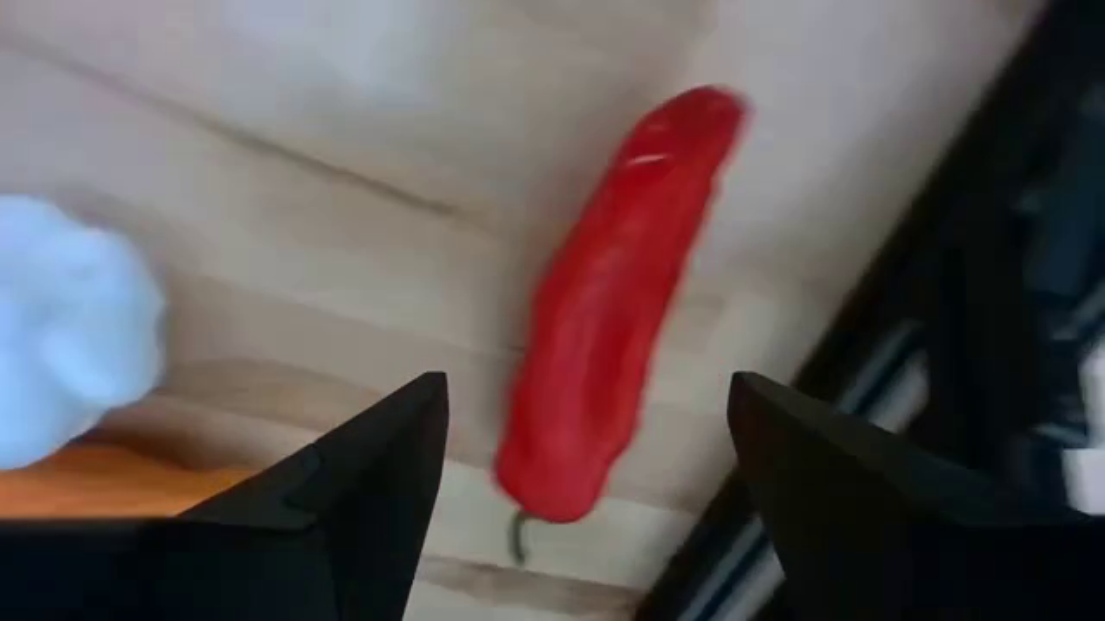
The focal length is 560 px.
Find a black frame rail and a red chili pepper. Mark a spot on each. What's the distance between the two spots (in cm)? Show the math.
Black frame rail: at (967, 345), depth ≈ 14.3 cm
Red chili pepper: at (615, 311), depth ≈ 14.0 cm
Difference in the image plane ≈ 9.2 cm
Depth difference = 14.3 - 14.0 = 0.3 cm
Distance = sqrt(difference in the image plane^2 + depth difference^2) = sqrt(9.2^2 + 0.3^2) = 9.2 cm
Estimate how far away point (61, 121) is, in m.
0.131
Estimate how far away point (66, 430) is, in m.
0.117
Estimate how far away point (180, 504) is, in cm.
15.1
